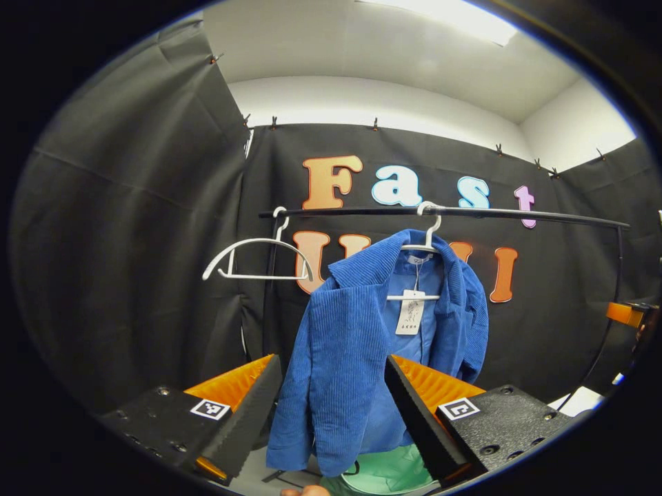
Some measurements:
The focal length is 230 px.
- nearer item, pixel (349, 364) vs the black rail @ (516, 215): pixel (349, 364)
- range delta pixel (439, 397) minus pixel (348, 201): -92.4 cm
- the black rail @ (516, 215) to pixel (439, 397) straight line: 39.3 cm
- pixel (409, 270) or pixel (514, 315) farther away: pixel (514, 315)
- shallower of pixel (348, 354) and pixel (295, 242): pixel (348, 354)
